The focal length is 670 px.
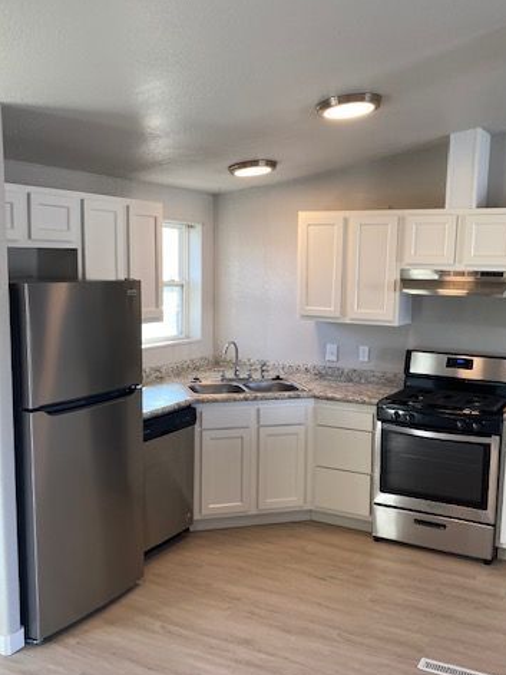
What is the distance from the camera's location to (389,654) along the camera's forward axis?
2958mm

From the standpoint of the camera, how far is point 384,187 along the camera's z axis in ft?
15.3

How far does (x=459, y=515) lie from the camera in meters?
3.91

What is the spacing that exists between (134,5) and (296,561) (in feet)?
9.97

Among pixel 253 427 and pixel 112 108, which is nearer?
pixel 112 108

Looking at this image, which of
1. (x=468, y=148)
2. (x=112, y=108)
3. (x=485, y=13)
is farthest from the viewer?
(x=468, y=148)

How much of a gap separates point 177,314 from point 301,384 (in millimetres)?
1187

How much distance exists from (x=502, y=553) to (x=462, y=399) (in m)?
0.96

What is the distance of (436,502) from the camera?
3.97 metres

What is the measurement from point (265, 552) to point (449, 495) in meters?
1.16

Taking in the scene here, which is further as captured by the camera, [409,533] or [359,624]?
[409,533]

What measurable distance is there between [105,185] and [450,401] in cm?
254

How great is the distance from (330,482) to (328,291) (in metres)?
1.27

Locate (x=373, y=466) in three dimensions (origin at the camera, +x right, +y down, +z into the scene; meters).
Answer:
(0.76, 0.82, 4.20)

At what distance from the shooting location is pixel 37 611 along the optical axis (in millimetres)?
2976

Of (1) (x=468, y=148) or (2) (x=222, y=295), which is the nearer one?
(1) (x=468, y=148)

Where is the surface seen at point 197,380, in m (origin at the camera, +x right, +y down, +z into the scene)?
(-0.39, 0.31, 4.73)

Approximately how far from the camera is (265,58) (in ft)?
8.42

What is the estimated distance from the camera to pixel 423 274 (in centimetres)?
413

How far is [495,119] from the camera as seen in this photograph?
12.7 ft

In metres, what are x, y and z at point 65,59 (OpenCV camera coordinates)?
(-0.65, -0.96, 2.38)

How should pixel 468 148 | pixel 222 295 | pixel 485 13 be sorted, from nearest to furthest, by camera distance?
pixel 485 13, pixel 468 148, pixel 222 295

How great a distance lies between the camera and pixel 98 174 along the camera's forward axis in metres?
4.22
